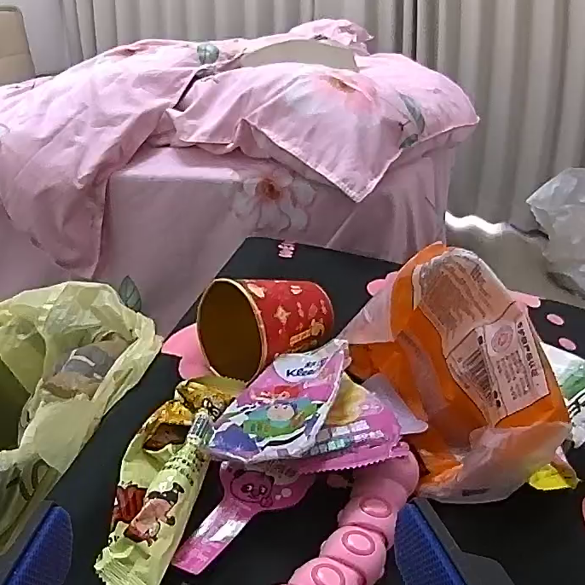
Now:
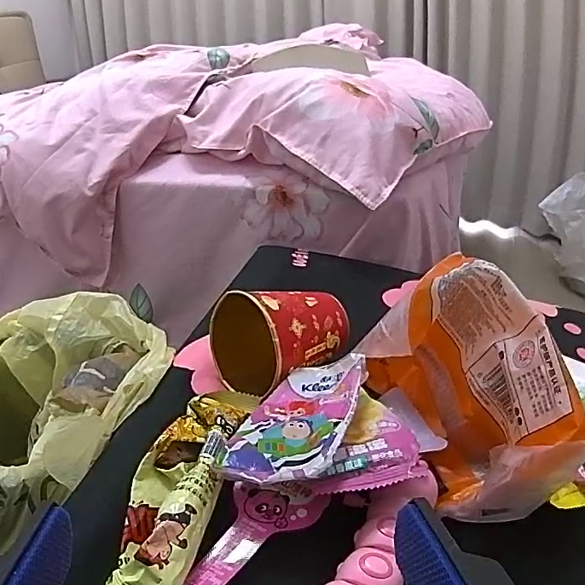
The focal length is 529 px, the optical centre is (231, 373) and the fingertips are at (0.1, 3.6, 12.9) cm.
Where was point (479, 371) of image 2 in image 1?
[459, 355]
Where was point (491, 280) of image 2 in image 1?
[470, 267]
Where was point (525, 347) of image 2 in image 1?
[503, 332]
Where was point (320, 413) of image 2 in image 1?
[304, 396]
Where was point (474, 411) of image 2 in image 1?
[454, 395]
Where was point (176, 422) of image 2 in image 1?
[164, 406]
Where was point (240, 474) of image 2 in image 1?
[227, 454]
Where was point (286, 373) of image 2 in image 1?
[271, 358]
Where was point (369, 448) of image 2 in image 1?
[351, 429]
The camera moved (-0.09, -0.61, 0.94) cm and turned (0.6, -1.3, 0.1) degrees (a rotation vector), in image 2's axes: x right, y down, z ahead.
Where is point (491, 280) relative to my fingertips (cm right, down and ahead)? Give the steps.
Same point in image 1: (470, 267)
Lens distortion: too large to triangulate
Depth by eye: about 25.5 cm
Right of the camera: about 13.9 cm
Down from the camera: about -5.0 cm
From the fingertips = (right, down, depth) - fingertips = (13.9, -5.0, 25.5) - (0.1, 3.6, 12.9) = (13.8, -8.6, 12.6) cm
Between the fingers? no
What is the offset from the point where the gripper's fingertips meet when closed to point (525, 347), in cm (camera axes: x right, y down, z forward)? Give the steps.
Same point in image 1: (503, 332)
Lens distortion: too large to triangulate
Depth by eye: about 24.0 cm
Right of the camera: about 15.0 cm
Down from the camera: about -1.3 cm
From the fingertips = (right, down, depth) - fingertips = (15.0, -1.3, 24.0) - (0.1, 3.6, 12.9) = (14.9, -4.9, 11.1) cm
Between the fingers? no
